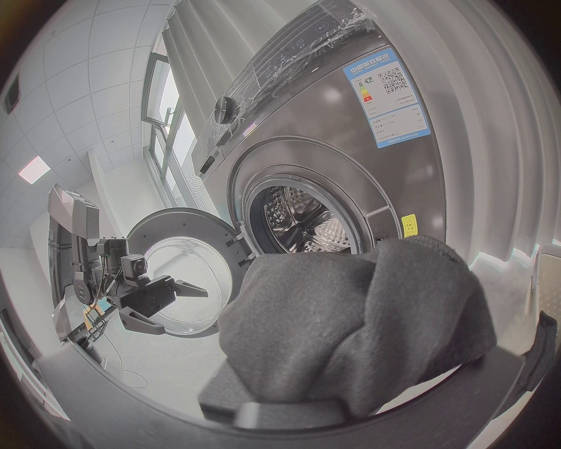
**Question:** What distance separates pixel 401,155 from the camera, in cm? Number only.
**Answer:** 14.1

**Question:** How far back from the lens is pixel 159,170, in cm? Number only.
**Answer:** 289.5

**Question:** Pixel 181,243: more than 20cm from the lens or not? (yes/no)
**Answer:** yes

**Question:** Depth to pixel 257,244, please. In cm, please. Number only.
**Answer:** 45.9

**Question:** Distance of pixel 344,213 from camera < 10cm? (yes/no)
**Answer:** no

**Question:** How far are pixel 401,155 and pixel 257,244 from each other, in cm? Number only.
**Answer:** 40.8

